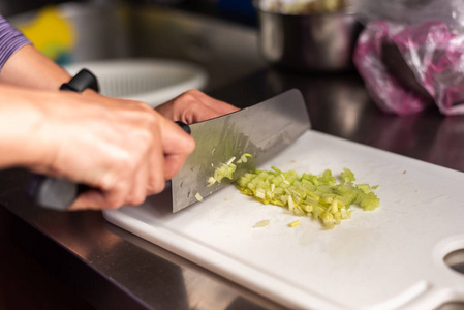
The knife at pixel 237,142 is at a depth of 998 mm.
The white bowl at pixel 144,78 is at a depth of 1597 mm.
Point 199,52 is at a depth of 1822 mm.
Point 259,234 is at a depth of 933 mm.
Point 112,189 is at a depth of 843 mm.
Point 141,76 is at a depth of 1593 mm.
